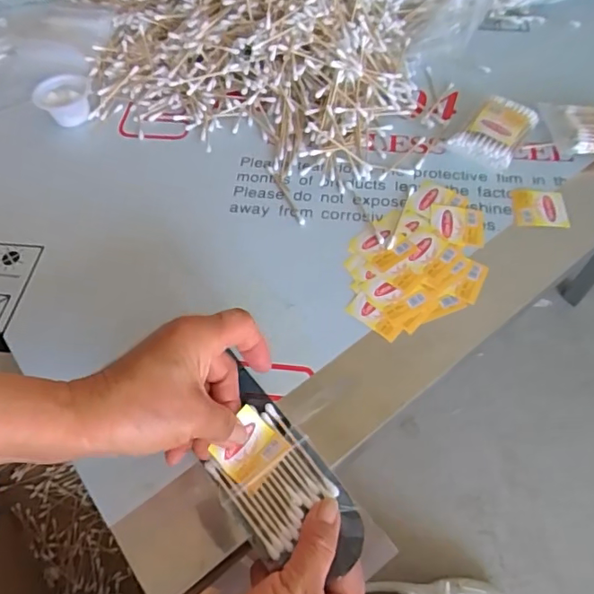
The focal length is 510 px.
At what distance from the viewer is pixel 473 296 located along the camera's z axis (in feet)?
1.277

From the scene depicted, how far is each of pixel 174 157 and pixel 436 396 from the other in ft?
1.843

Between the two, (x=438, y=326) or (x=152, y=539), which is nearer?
(x=152, y=539)

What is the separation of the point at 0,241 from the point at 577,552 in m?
0.801

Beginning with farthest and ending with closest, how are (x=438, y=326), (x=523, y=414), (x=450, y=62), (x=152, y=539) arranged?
(x=523, y=414)
(x=450, y=62)
(x=438, y=326)
(x=152, y=539)

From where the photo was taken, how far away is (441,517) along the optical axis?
0.735 m

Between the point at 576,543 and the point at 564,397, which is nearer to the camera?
the point at 576,543

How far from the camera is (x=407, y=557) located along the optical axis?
0.699 m

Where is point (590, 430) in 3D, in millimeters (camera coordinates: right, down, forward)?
(462, 209, 807)

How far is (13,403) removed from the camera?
247 mm

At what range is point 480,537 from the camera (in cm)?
71.9

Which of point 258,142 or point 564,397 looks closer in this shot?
point 258,142

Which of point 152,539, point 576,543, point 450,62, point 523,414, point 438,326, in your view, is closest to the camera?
point 152,539

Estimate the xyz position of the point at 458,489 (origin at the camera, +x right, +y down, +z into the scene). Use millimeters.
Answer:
(240, 285, 761)

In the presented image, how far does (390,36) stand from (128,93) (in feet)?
0.888

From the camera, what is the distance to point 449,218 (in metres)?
0.429

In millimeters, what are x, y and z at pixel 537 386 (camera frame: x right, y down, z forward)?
(397, 147, 848)

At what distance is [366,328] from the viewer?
380mm

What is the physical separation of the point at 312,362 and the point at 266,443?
0.217 feet

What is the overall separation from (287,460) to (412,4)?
48.4 cm

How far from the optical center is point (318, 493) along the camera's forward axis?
314 millimetres

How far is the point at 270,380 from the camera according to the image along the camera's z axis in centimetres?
35.9

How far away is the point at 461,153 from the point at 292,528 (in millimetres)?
340
